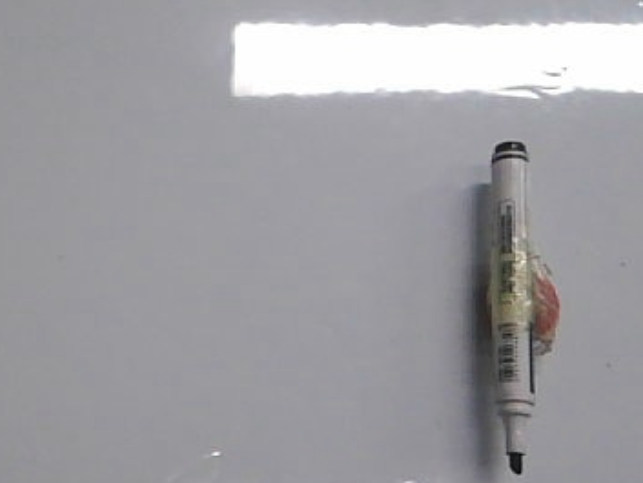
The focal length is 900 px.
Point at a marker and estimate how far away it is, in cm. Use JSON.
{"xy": [514, 305], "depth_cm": 35.0}
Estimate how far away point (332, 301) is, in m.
0.371
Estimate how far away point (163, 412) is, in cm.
35.1
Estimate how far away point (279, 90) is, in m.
0.402
